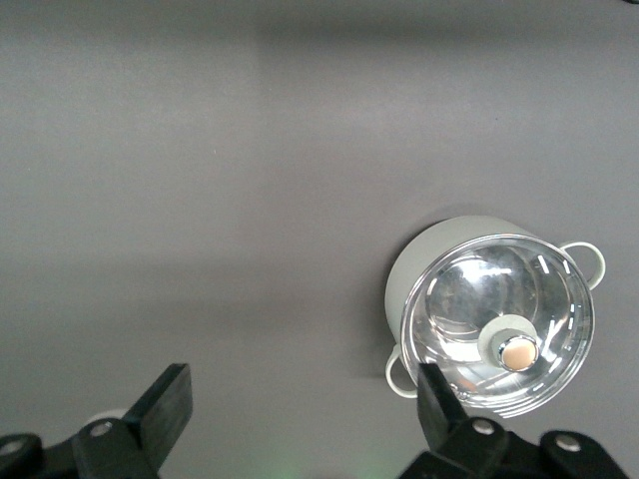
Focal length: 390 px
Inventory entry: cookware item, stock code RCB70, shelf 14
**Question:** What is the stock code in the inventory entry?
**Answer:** RCB70

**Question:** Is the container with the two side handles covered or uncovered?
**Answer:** covered

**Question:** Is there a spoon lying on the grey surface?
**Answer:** No, there is no spoon on the grey surface.

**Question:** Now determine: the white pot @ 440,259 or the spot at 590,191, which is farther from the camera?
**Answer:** spot at 590,191

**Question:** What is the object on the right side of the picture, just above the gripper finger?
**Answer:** a white pot with a glass lid

